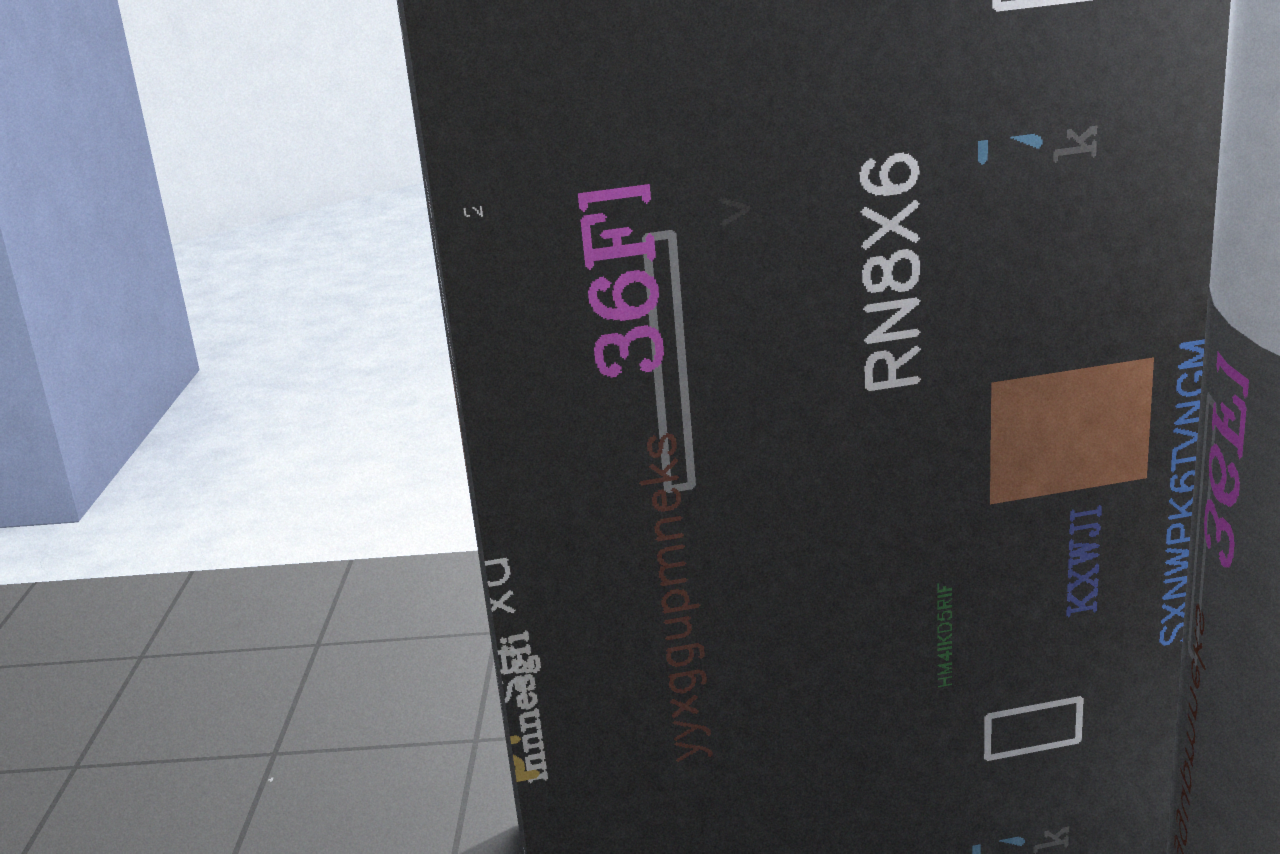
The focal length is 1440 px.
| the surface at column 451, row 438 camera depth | 2196 millimetres |
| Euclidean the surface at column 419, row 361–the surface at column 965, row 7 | 2330 millimetres |
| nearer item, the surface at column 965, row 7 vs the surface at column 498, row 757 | the surface at column 965, row 7 |
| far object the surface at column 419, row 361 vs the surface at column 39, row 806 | the surface at column 419, row 361 |
